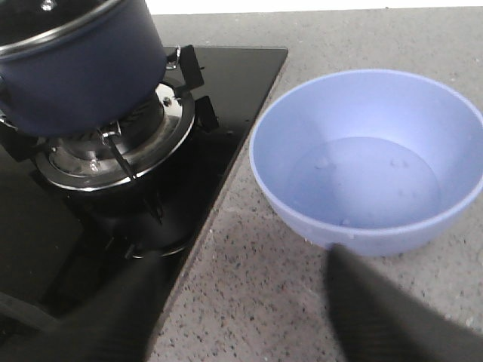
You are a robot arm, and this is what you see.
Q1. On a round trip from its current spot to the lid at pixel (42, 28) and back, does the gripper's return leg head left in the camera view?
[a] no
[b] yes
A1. a

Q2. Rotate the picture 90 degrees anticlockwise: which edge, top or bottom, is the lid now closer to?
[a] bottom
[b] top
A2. a

